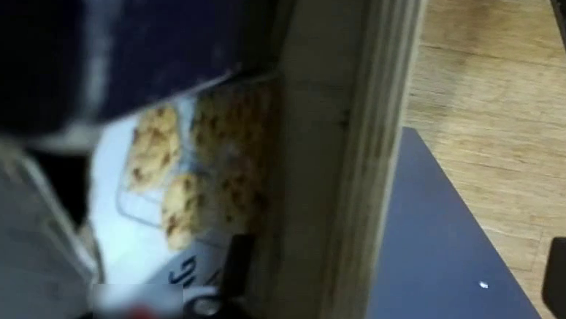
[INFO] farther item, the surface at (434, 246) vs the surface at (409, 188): The surface at (409, 188).
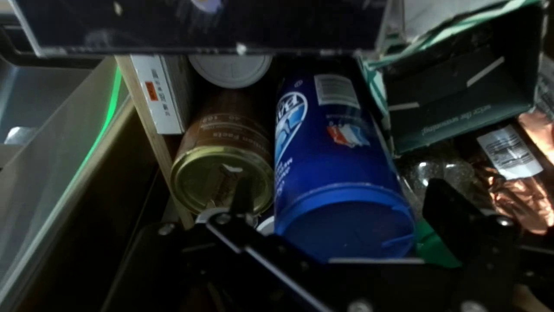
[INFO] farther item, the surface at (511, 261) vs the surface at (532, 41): The surface at (532, 41).
